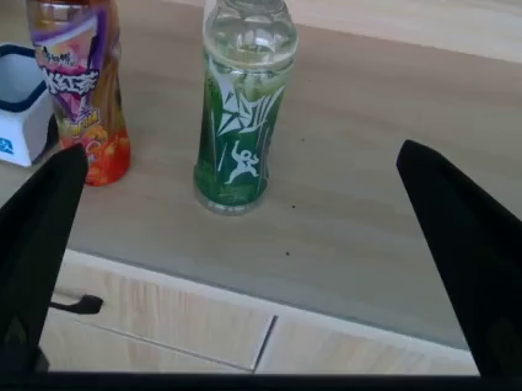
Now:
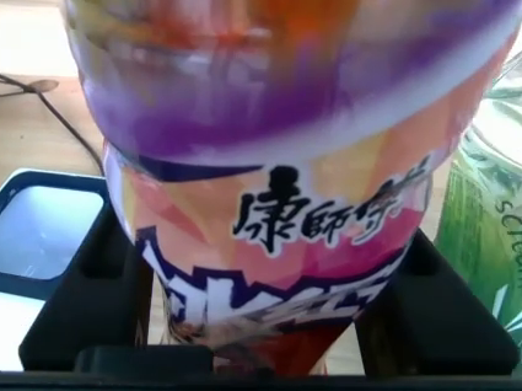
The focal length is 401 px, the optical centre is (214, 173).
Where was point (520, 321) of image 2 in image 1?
[221, 130]
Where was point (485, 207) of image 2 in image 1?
[210, 72]
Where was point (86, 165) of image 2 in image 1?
hidden
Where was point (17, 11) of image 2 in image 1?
out of view
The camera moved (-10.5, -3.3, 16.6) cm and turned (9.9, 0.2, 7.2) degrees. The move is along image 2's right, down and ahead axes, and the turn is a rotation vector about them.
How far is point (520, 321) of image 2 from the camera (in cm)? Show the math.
In image 1: (221, 130)
Lens distortion: small
Corrected for the turn = (221, 130) rotated by (-9.9, -0.2, -7.2) degrees = (219, 199)
Disparity in x = 219 − 520 = -301 px
Pixels from centre = 219 − 214 = 5 px
Depth = (focal length × move right − pixels from centre × move ahead) ÷ disparity = (401 × (-10.5) − 5 × 16.6) ÷ (-301) = (-4210.5 − 83) ÷ (-301) = -4293.5 ÷ (-301) = 14.3 cm
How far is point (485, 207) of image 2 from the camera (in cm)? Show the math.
In image 1: (210, 72)
Lens distortion: small
Corrected for the turn = (210, 72) rotated by (-9.9, -0.2, -7.2) degrees = (201, 144)
Disparity in x = 201 − 485 = -284 px
Pixels from centre = 201 − 214 = -13 px
Depth = (focal length × move right − pixels from centre × move ahead) ÷ disparity = (401 × (-10.5) − (-13) × 16.6) ÷ (-284) = (-4210.5 − (-215.8)) ÷ (-284) = -3994.7 ÷ (-284) = 14.1 cm
